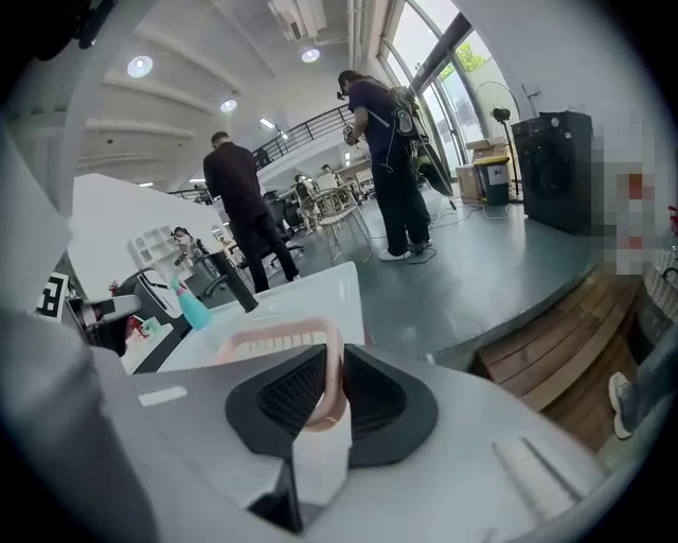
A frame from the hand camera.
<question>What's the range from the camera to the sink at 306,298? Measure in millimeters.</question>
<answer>352 mm</answer>
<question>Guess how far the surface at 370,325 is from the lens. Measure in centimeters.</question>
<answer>83 cm</answer>
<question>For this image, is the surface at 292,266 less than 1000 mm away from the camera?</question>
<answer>No</answer>
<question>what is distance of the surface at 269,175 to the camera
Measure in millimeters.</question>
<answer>4898 mm</answer>
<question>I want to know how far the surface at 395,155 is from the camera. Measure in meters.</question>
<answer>0.93 m</answer>
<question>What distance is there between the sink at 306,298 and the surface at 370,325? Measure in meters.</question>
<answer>0.60 m</answer>
